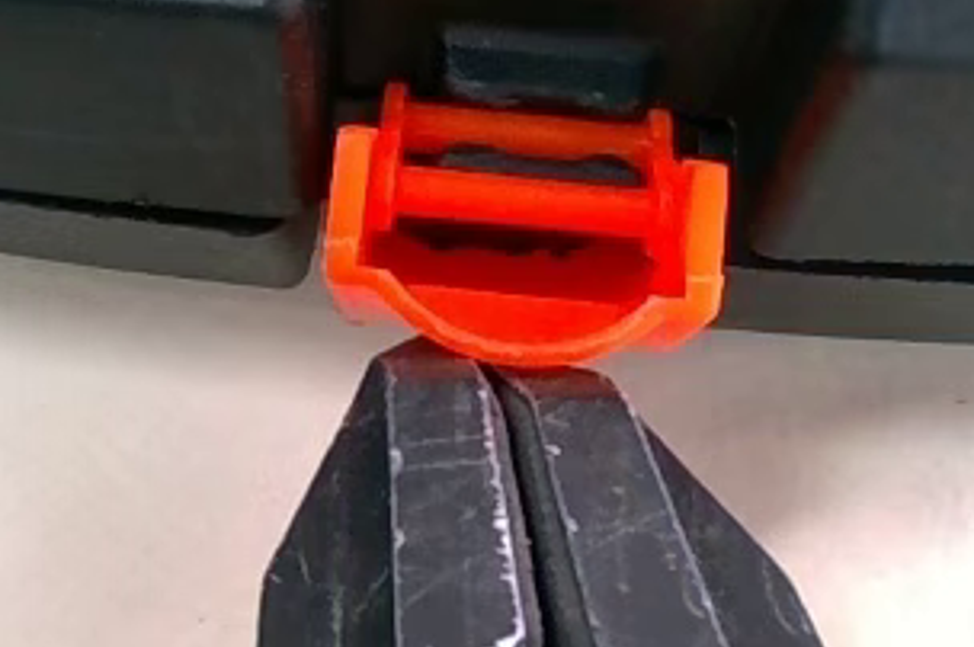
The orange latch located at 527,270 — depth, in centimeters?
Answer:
9.2 centimeters
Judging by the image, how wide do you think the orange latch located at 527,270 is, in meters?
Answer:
0.017 meters
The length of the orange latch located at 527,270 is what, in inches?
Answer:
1.0 inches
